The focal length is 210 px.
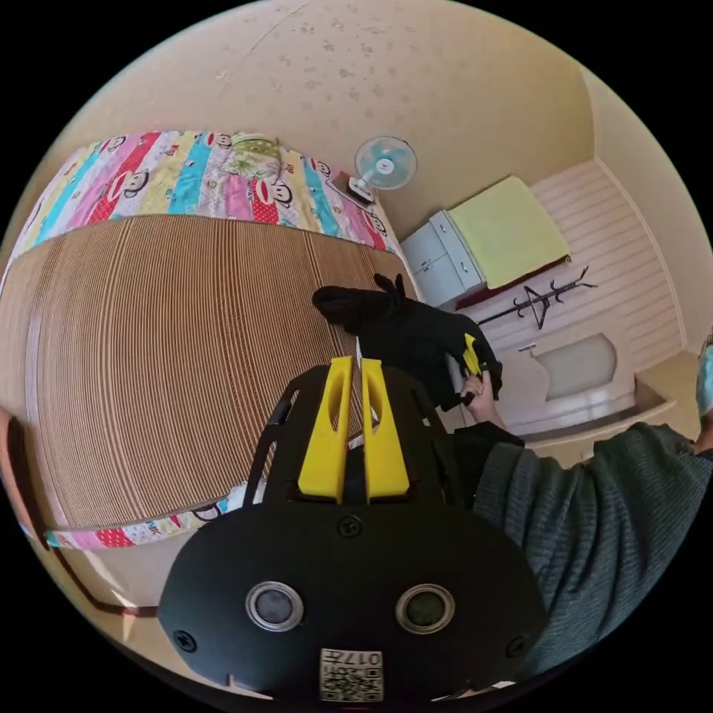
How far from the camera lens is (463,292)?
1.995 meters

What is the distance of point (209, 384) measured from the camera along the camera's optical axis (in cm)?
45.0

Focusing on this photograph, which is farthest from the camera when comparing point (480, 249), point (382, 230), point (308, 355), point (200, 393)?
point (480, 249)

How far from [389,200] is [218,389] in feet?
6.814

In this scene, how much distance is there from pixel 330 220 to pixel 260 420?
972mm

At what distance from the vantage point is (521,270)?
5.296 ft

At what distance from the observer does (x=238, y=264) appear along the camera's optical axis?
1.840 feet

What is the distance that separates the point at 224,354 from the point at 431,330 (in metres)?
0.689

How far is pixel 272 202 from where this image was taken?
702mm

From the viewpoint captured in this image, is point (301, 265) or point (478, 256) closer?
point (301, 265)

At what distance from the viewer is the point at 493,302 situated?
88.97 inches

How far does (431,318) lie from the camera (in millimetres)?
769

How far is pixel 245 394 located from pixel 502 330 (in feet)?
9.200

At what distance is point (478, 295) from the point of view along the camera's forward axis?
2224 millimetres

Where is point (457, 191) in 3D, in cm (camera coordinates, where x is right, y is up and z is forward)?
(96.2, 172.4, 154.0)

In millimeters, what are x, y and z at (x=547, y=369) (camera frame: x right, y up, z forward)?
(2323, -74, 1993)

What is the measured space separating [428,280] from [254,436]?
2.292 m

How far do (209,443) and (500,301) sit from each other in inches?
114.16

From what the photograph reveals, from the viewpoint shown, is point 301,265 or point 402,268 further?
point 402,268

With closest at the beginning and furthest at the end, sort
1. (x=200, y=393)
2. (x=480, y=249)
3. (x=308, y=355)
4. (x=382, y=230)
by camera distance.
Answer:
(x=200, y=393)
(x=308, y=355)
(x=382, y=230)
(x=480, y=249)

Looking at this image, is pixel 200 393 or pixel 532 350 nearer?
pixel 200 393

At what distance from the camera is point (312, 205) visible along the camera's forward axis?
864mm

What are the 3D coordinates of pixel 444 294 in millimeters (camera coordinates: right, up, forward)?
(914, 756, 2126)
